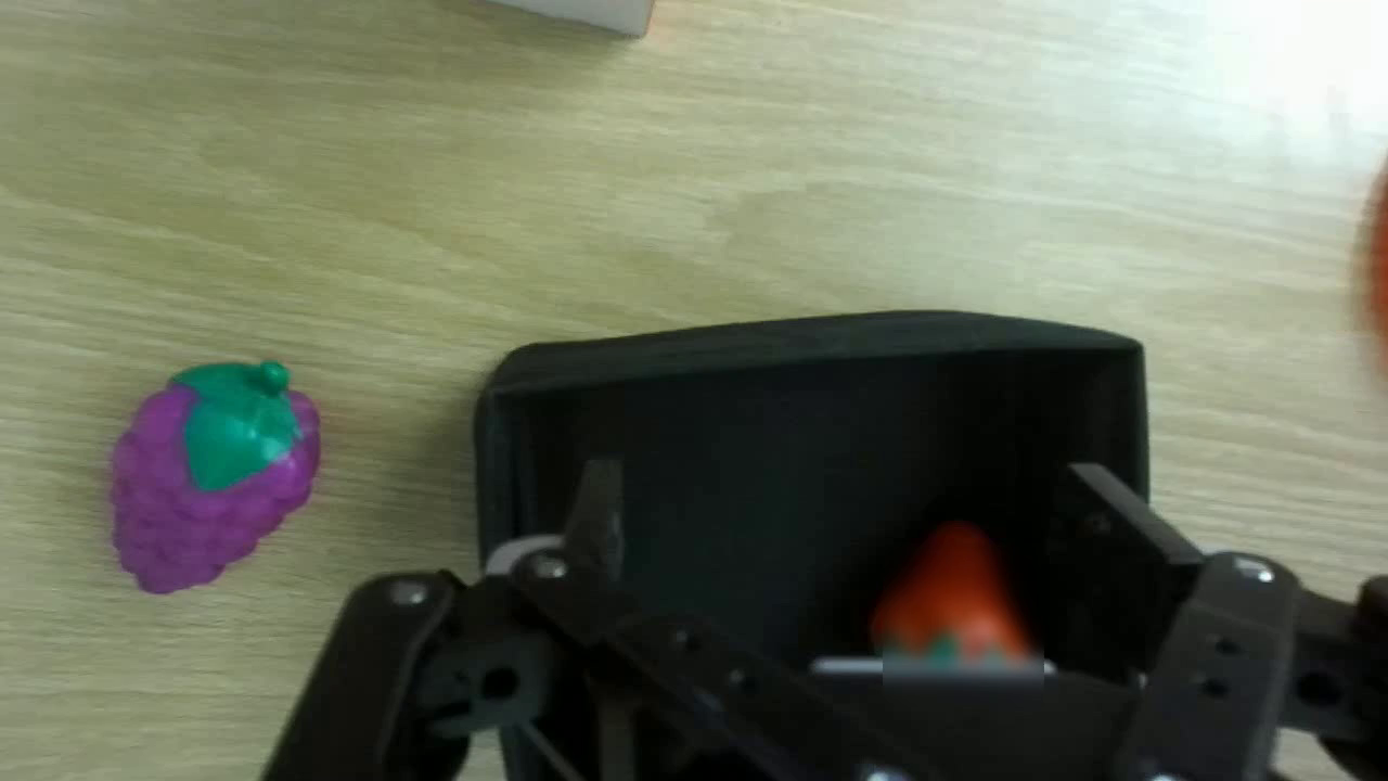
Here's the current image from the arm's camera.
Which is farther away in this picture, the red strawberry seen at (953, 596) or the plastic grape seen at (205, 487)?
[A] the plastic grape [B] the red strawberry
B
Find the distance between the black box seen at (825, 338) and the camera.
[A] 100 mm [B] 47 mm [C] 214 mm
C
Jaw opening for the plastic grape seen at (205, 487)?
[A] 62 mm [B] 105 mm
A
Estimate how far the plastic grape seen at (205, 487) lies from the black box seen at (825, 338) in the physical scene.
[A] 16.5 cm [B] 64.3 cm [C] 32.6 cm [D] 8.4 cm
A
